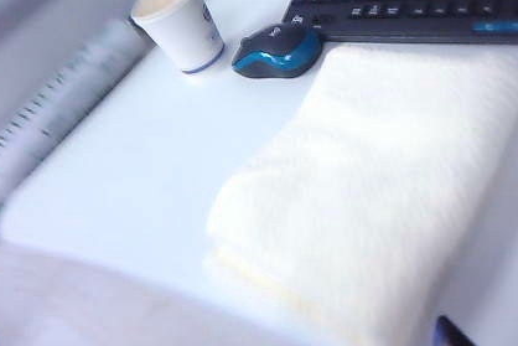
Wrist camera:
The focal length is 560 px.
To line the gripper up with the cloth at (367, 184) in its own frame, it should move 6.4 cm to the right and 13.7 cm down.
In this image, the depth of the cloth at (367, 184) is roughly 34.1 cm.
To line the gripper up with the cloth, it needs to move 6.4 cm to the right.
